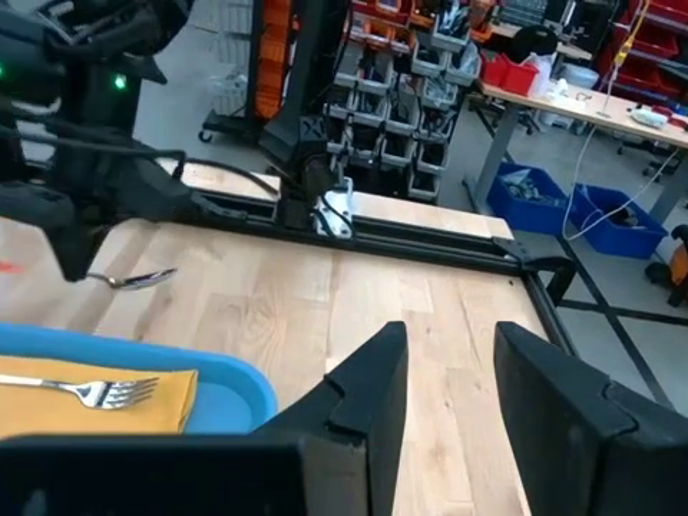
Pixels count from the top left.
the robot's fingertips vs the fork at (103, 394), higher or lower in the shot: Higher.
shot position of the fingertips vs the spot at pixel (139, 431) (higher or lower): Higher.
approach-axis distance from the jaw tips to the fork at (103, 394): 0.232 m.
